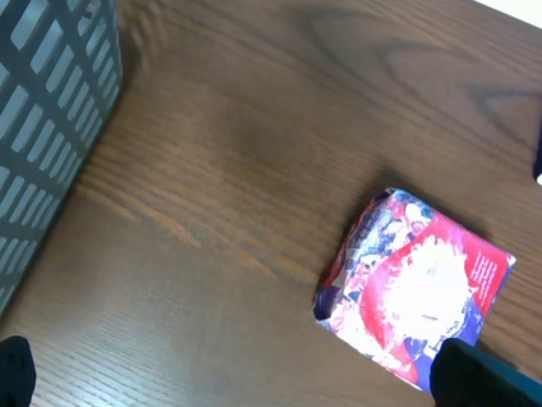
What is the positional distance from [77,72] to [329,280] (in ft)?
0.820

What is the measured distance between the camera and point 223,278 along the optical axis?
0.372 meters

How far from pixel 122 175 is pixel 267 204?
138 mm

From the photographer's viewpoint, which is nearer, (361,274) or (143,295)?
(361,274)

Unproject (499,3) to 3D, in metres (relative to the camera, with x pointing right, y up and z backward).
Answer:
(0.240, 0.212, -0.467)

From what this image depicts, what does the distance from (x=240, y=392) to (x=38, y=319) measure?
0.187 meters

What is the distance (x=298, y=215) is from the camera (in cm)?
39.5

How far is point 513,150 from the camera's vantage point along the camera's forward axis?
0.444 m

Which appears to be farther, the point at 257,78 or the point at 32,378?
the point at 257,78

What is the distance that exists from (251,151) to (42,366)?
0.266 m

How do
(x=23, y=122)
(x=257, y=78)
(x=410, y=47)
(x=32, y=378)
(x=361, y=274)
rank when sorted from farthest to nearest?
(x=410, y=47) → (x=257, y=78) → (x=361, y=274) → (x=23, y=122) → (x=32, y=378)

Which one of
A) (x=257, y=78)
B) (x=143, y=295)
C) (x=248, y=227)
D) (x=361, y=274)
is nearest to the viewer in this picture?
(x=361, y=274)

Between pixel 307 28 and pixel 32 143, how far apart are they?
30.9cm

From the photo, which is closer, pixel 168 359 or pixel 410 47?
pixel 168 359

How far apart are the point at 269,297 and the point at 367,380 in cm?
11.5

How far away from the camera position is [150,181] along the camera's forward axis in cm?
37.8

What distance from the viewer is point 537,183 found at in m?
0.442

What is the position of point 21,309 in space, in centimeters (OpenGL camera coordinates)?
(-21.8, -9.2, -33.8)

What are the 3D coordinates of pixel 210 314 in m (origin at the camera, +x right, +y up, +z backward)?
(-0.055, -0.099, -0.365)

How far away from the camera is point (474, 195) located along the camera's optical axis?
42.8cm

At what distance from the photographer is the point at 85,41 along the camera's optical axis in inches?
9.26

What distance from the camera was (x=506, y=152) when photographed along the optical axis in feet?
1.453

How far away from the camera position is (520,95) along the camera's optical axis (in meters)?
0.458
